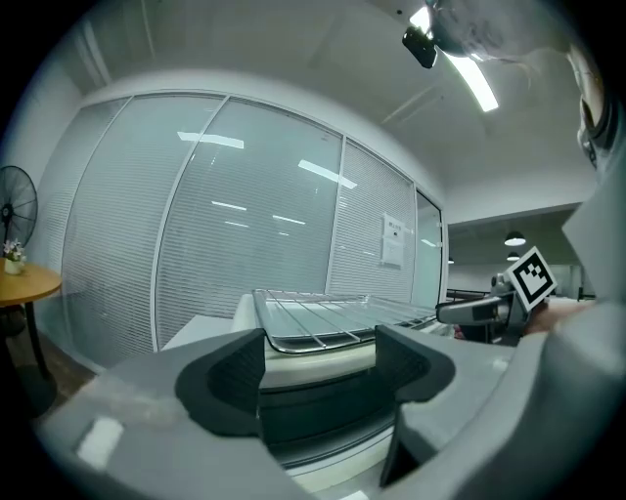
1. Distance of the surface at (310, 377) from the lens?
a) 0.05 metres
b) 0.10 metres
b) 0.10 metres
2. Depth reading at the surface at (317, 198)?
a) 1.02 metres
b) 1.71 metres
a) 1.02 metres
3. Let me check the distance from the surface at (380, 272) to the surface at (413, 159).
a) 2.97 metres
b) 1.76 metres
b) 1.76 metres
4. distance from camera to the surface at (395, 124)?
a) 1.52 metres
b) 0.36 metres
c) 0.17 metres
d) 0.74 metres
a) 1.52 metres
5. Let me check the distance from the surface at (317, 198) to the surface at (423, 291).
a) 1.65 metres
b) 3.60 metres
a) 1.65 metres
6. Does the gap between the lens and the surface at (423, 291) exceed 0.7 metres?
a) Yes
b) No
a) Yes
7. How far is the surface at (395, 133) from me, looking through this camera?
a) 1.58 metres
b) 1.10 metres
a) 1.58 metres
8. So how far away from us is the surface at (380, 272) in this picture?
a) 1.21 metres
b) 1.98 metres
c) 3.23 metres
d) 0.75 metres
a) 1.21 metres
